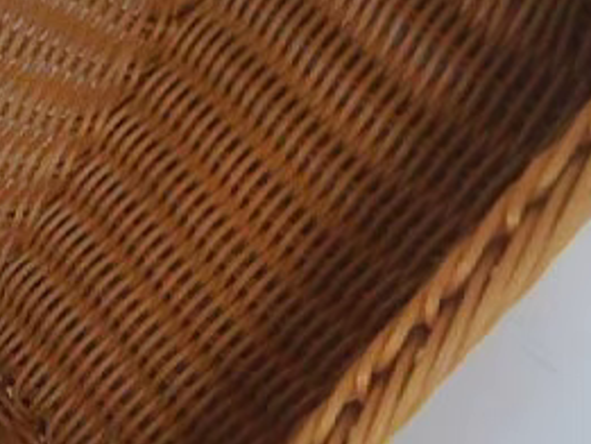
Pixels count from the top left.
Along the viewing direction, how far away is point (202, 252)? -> around 35.9 centimeters
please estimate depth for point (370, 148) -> around 33.1 centimeters
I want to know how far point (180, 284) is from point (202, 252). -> around 1.3 centimeters
